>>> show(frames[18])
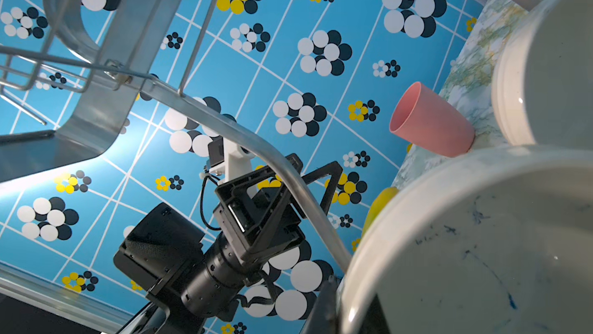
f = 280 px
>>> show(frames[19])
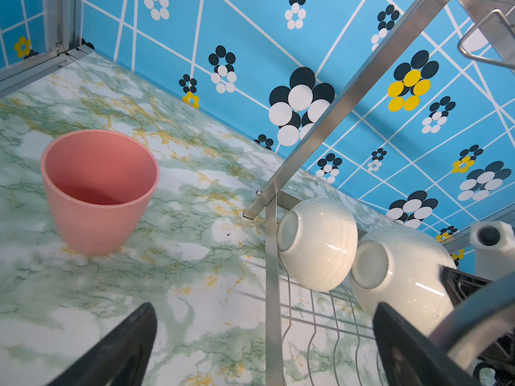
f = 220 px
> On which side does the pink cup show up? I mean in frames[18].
right
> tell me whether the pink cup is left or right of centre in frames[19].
left
